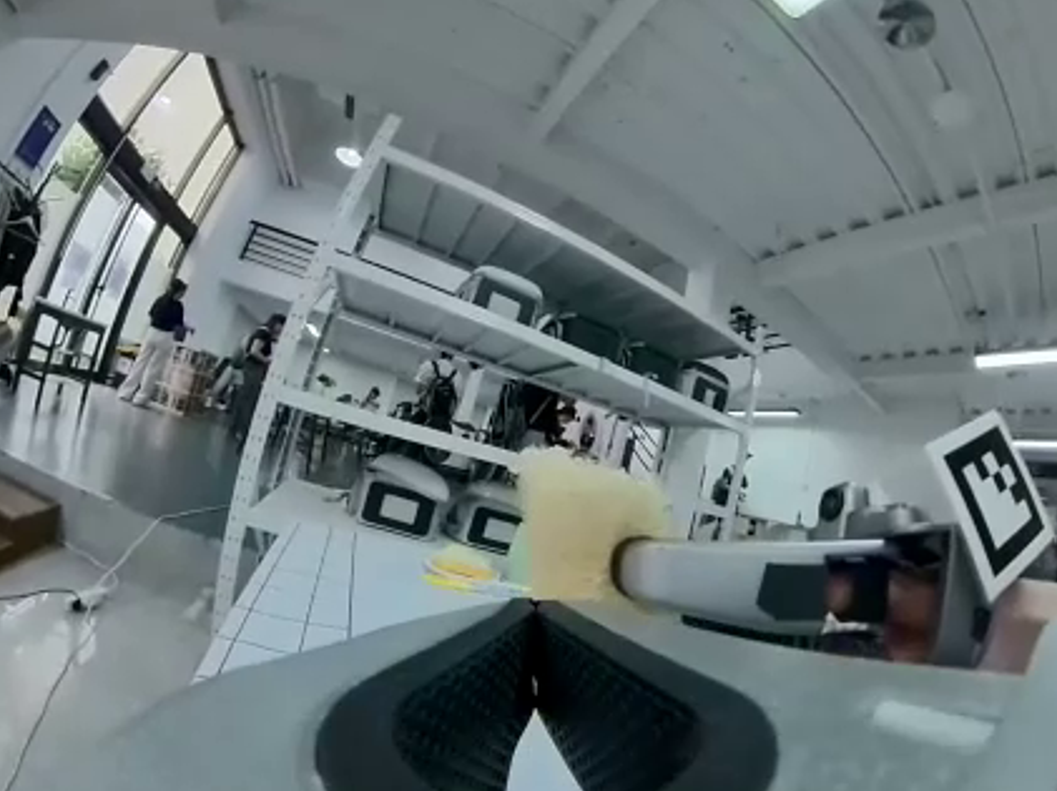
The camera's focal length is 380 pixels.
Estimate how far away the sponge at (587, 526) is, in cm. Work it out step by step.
Physical span ≈ 5.9 cm
Edge pixels: (524, 524), (664, 529)
Apparent span = √((664 - 524)² + (529 - 524)²) = 140 px
Distance = focal length · physical span / apparent span = 380 · 5.9 / 140 = 16.0 cm
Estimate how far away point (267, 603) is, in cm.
37.1
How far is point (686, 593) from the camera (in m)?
0.120
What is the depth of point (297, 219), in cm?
642.2
